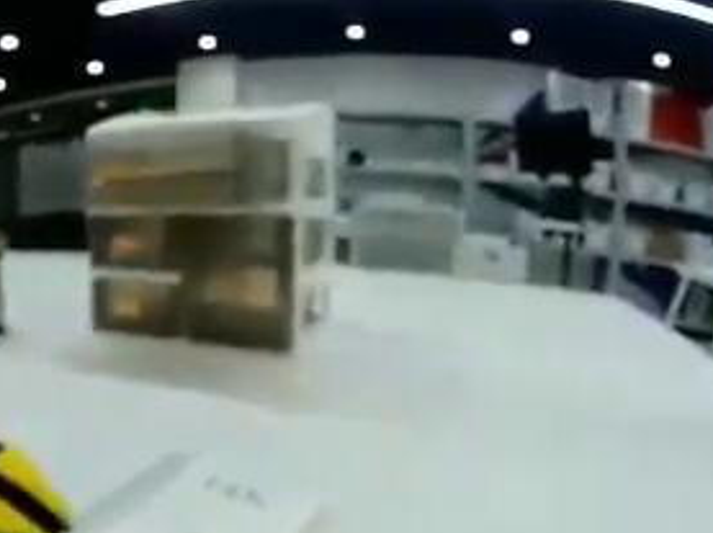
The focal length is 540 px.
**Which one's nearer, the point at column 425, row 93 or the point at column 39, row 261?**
point at column 39, row 261

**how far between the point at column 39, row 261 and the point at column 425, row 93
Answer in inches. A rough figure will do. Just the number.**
189

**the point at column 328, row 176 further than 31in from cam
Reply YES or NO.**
NO.

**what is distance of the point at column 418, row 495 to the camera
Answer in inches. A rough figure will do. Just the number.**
11

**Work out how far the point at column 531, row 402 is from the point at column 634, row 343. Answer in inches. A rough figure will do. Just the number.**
15

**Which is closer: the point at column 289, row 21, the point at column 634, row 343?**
point at column 634, row 343

